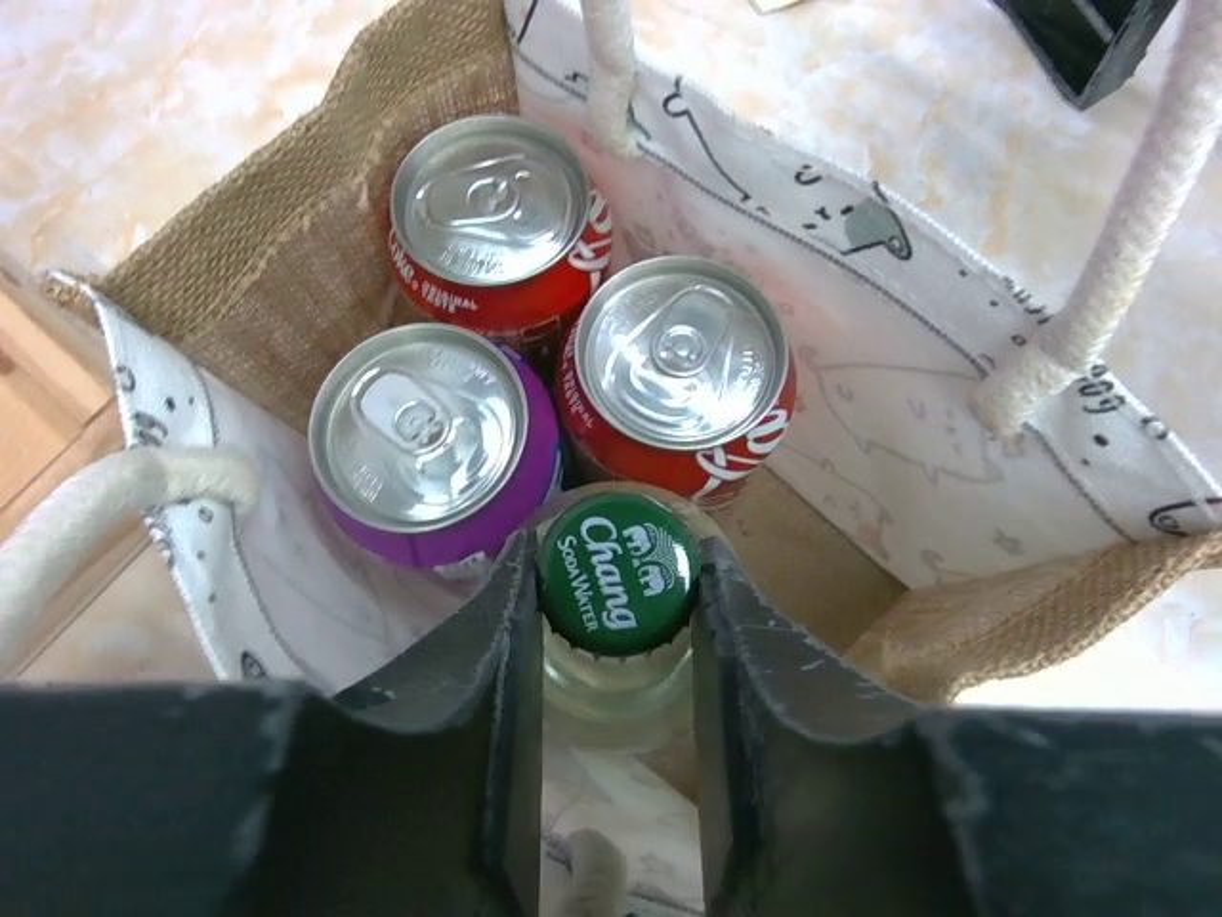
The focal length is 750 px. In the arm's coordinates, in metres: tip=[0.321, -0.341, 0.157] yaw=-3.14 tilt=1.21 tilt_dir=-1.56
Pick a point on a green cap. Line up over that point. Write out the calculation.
Green cap: at (617, 554)
Going straight down, the gripper lands at: (625, 555)
Gap right in the image ≈ 0.000 m
Gap up in the image ≈ -0.007 m
Image right, in the arm's axes = (cos(yaw), sin(yaw)) = (cos(-3.14), sin(-3.14)) = (-1.000, -0.002)
Image up, in the arm's axes = (-sin(yaw), cos(yaw)) = (0.002, -1.000)
Move = gap right * image right + gap up * image up = 0.000 * (-1.000, -0.002) + (-0.007) * (0.002, -1.000) = (0.000, 0.007) m
Target = tip + move = (0.321, -0.341) + (0.000, 0.007) = (0.321, -0.334) m
Distance to move = sqrt(0.000^2 + 0.007^2) = 0.007 m
Lined up already (within 0.02 m)? 0.007 < 0.02, so yes
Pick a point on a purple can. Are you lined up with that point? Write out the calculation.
Purple can: at (434, 430)
Going straight down, the gripper lands at: (625, 555)
Gap right in the image ≈ -0.047 m
Gap up in the image ≈ 0.035 m
Image right, in the arm's axes = (cos(yaw), sin(yaw)) = (cos(-3.14), sin(-3.14)) = (-1.000, -0.002)
Image up, in the arm's axes = (-sin(yaw), cos(yaw)) = (0.002, -1.000)
Move = gap right * image right + gap up * image up = -0.047 * (-1.000, -0.002) + 0.035 * (0.002, -1.000) = (0.047, -0.035) m
Target = tip + move = (0.321, -0.341) + (0.047, -0.035) = (0.368, -0.376) m
Distance to move = sqrt(0.047^2 + (-0.035)^2) = 0.059 m
Lined up (within 0.02 m)? 0.059 >= 0.02, so no
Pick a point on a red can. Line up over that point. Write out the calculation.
Red can: at (676, 383)
Going straight down, the gripper lands at: (625, 555)
Gap right in the image ≈ 0.012 m
Gap up in the image ≈ 0.048 m
Image right, in the arm's axes = (cos(yaw), sin(yaw)) = (cos(-3.14), sin(-3.14)) = (-1.000, -0.002)
Image up, in the arm's axes = (-sin(yaw), cos(yaw)) = (0.002, -1.000)
Move = gap right * image right + gap up * image up = 0.012 * (-1.000, -0.002) + 0.048 * (0.002, -1.000) = (-0.012, -0.048) m
Target = tip + move = (0.321, -0.341) + (-0.012, -0.048) = (0.309, -0.389) m
Distance to move = sqrt((-0.012)^2 + (-0.048)^2) = 0.049 m
Lined up already (within 0.02 m)? 0.049 >= 0.02, so no
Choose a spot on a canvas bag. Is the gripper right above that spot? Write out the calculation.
Canvas bag: at (264, 277)
Going straight down, the gripper lands at: (625, 555)
Gap right in the image ≈ -0.094 m
Gap up in the image ≈ 0.075 m
Image right, in the arm's axes = (cos(yaw), sin(yaw)) = (cos(-3.14), sin(-3.14)) = (-1.000, -0.002)
Image up, in the arm's axes = (-sin(yaw), cos(yaw)) = (0.002, -1.000)
Move = gap right * image right + gap up * image up = -0.094 * (-1.000, -0.002) + 0.075 * (0.002, -1.000) = (0.094, -0.075) m
Target = tip + move = (0.321, -0.341) + (0.094, -0.075) = (0.415, -0.416) m
Distance to move = sqrt(0.094^2 + (-0.075)^2) = 0.120 m
Lined up (within 0.02 m)? 0.120 >= 0.02, so no
